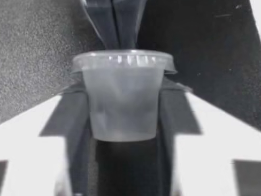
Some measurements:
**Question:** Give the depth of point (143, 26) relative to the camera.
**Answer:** roughly 0.155 metres

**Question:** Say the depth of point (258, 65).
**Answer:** roughly 0.146 metres

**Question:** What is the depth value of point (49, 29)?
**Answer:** roughly 0.158 metres

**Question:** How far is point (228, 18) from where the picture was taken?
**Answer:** roughly 0.154 metres

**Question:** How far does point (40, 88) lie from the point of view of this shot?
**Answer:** roughly 0.154 metres

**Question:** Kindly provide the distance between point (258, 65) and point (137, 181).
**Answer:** roughly 0.071 metres

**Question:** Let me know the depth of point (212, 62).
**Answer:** roughly 0.151 metres

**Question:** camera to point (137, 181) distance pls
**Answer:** roughly 0.142 metres

